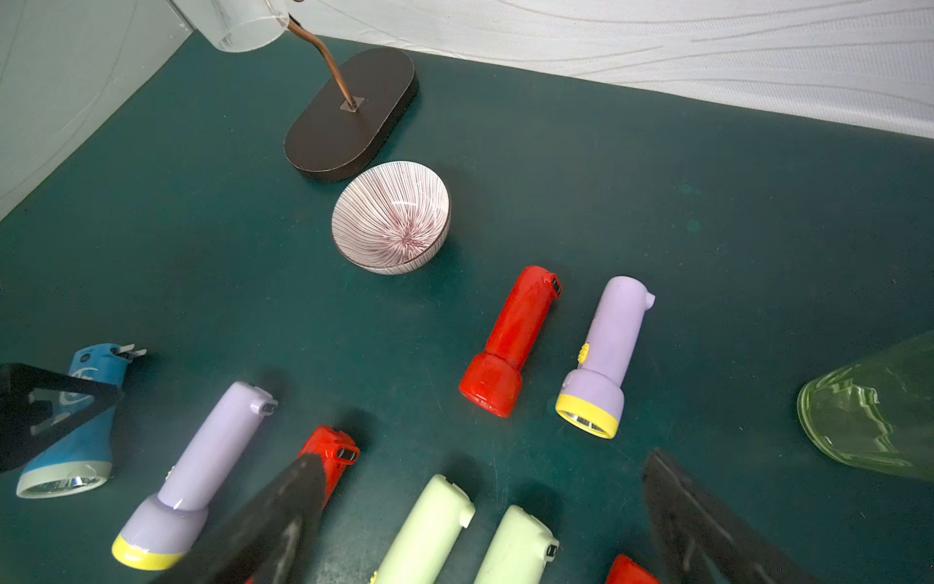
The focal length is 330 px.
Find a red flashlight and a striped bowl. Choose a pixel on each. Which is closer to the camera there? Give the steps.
Red flashlight: at (491, 384), depth ≈ 25.3 cm
Striped bowl: at (390, 220), depth ≈ 34.8 cm
Compare the depths: 25.3 < 34.8
Closer: red flashlight
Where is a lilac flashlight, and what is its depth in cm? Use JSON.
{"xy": [588, 404], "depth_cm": 23.6}
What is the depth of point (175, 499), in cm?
25.3
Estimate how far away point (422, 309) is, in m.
0.328
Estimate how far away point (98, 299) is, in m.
0.374
